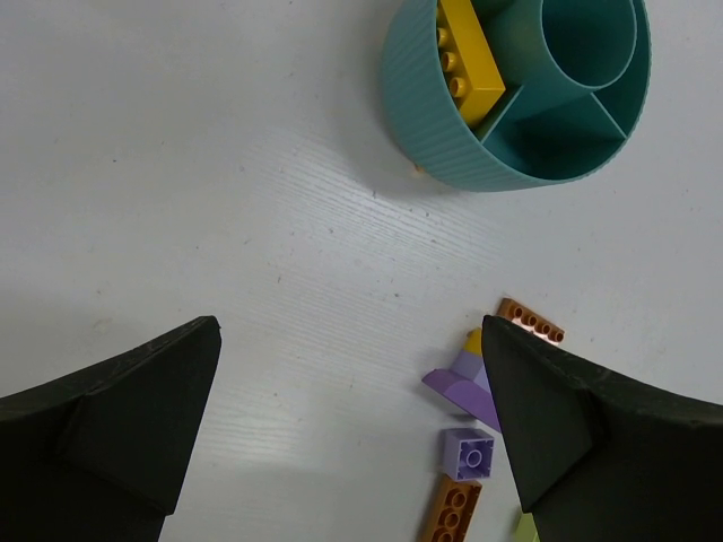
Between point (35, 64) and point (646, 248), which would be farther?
point (646, 248)

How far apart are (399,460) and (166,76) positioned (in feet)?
0.985

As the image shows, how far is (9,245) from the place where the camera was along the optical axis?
0.235 metres

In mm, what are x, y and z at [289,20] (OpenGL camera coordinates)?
(-48, 163, -278)

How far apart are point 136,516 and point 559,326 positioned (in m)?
0.352

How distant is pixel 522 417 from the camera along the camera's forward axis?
114 mm

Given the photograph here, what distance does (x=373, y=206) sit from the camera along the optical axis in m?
0.307

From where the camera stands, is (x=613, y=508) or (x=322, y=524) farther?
(x=322, y=524)

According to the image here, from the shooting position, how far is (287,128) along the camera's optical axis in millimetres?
283

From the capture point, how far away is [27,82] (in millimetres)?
233

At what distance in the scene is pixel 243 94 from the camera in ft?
0.892

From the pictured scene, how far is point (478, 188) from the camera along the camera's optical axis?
0.284 meters

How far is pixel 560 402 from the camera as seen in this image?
0.091 m

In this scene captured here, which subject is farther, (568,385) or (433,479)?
(433,479)

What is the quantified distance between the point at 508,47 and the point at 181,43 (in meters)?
0.186

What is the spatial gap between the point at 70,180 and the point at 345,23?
0.195 meters

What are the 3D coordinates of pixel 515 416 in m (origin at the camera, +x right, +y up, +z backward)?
(0.041, -0.037, -0.118)
